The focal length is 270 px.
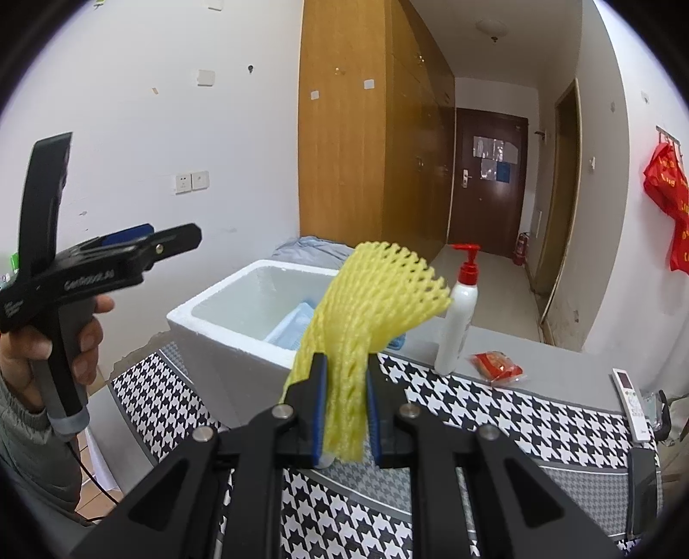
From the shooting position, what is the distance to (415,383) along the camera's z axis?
1.211 ft

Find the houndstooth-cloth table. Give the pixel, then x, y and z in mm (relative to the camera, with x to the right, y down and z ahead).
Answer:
(495, 413), at (214, 172, 301)

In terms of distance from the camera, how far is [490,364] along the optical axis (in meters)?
0.37

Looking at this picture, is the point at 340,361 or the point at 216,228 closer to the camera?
the point at 340,361

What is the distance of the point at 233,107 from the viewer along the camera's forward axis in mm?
1002

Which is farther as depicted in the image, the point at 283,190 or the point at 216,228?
the point at 283,190

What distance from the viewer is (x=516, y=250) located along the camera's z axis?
9.926ft

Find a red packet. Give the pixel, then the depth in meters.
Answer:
[498, 366], 0.357 meters

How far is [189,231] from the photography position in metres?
0.15

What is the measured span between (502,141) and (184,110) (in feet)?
11.88

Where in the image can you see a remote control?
[631,404]

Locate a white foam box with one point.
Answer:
(241,327)

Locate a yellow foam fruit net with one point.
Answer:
(370, 310)

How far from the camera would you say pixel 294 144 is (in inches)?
57.22

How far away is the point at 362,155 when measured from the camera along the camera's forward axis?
1322mm

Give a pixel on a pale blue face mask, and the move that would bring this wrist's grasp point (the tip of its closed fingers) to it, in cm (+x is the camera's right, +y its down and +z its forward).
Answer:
(293,327), offset (-6.4, 0.6, 19.0)

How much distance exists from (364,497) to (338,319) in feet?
0.72

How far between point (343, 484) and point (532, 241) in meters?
3.47

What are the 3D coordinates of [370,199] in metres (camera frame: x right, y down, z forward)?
(0.141, -0.522, 1.415)

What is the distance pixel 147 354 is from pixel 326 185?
1.36 metres

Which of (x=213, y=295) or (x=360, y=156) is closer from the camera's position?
(x=213, y=295)

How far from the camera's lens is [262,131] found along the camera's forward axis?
121.5 centimetres

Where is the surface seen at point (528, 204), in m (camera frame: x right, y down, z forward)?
(2.508, -1.213, 2.818)
